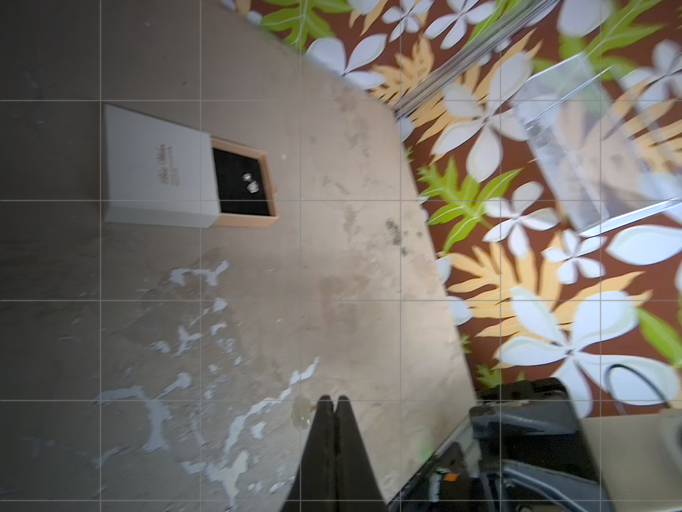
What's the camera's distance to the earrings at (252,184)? 35.0 cm
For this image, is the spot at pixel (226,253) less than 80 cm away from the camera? yes
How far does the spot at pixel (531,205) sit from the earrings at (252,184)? 58.8 cm
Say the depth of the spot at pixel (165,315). 26.6 cm
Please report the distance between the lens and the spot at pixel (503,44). 66.2 cm
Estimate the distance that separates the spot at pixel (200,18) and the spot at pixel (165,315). 38.6 cm
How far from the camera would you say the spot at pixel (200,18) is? 39.4 cm
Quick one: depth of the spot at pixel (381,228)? 56.6 cm
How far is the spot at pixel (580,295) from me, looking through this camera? 56.7 cm
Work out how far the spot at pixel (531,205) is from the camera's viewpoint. 62.4 cm
